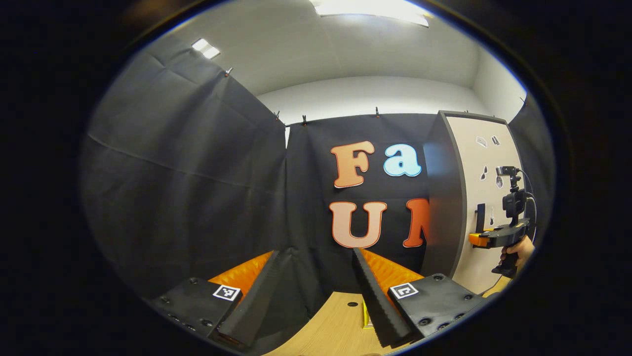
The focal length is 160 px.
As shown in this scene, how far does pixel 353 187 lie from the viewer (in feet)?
2.892

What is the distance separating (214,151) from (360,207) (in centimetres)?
78.4

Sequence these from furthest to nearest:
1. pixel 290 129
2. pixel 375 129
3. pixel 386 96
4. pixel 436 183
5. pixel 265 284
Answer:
pixel 386 96, pixel 290 129, pixel 375 129, pixel 436 183, pixel 265 284

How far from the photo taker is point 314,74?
6.236 ft

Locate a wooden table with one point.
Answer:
(335, 326)

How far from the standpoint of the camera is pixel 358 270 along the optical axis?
0.357 feet

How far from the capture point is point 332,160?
977 mm

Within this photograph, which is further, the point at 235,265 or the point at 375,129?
the point at 375,129

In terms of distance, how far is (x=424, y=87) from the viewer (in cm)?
137.6

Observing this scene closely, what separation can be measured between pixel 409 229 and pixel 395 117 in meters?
0.811

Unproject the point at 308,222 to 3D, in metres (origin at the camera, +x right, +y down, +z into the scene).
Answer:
(-0.041, 0.300, 0.920)

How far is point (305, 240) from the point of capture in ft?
2.916

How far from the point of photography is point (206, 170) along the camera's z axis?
0.489m

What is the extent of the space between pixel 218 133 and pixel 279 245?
720 millimetres

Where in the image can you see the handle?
[479, 216]

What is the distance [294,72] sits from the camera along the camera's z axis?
186.3cm

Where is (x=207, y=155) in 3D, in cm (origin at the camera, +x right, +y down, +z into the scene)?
(-41.1, -10.0, 49.6)

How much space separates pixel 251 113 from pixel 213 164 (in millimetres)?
401

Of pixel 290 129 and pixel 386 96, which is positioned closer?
pixel 290 129
